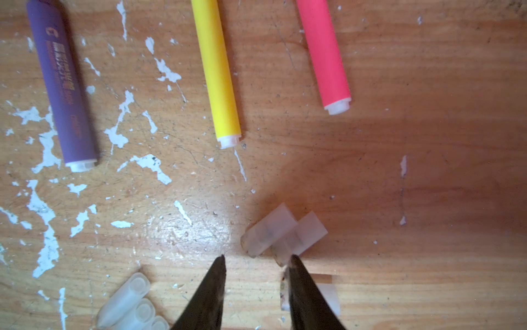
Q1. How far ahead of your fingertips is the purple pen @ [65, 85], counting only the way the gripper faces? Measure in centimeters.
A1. 6.3

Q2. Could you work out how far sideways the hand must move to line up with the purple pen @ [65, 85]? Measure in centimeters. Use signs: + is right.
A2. -11.9

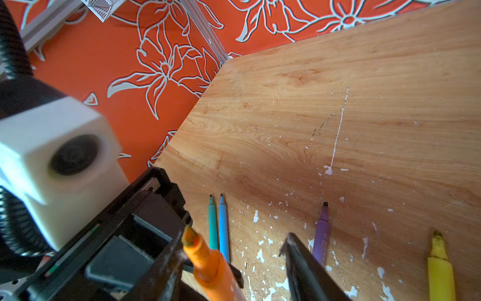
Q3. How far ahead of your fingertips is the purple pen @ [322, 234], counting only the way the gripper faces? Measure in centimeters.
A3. 8.3

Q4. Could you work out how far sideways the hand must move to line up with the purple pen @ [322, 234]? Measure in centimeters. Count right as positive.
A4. 11.5

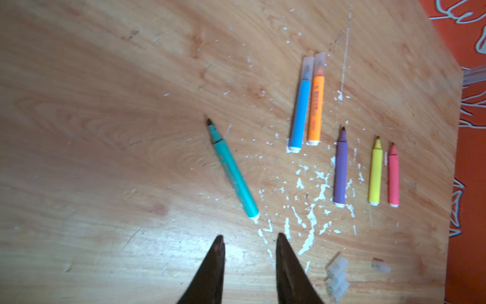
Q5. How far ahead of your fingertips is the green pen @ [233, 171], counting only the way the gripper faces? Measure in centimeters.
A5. 9.9

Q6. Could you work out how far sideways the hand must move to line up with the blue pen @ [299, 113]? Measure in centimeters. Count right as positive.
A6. 7.7

